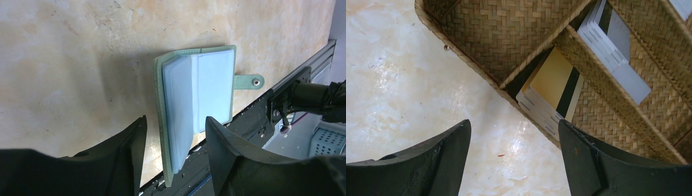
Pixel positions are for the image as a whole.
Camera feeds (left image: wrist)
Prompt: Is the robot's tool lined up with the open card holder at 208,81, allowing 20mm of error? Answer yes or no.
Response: No.

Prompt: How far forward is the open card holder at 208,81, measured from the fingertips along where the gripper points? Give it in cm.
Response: 6.1

